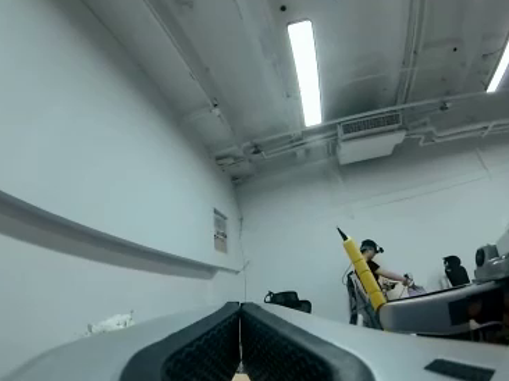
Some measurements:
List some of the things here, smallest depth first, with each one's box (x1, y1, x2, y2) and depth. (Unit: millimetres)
yellow tube: [338, 228, 387, 311]; 166 mm
fluorescent ceiling light: [288, 21, 323, 128]; 1331 mm
black office chair: [264, 291, 312, 313]; 2003 mm
white air conditioner: [337, 113, 406, 165]; 2479 mm

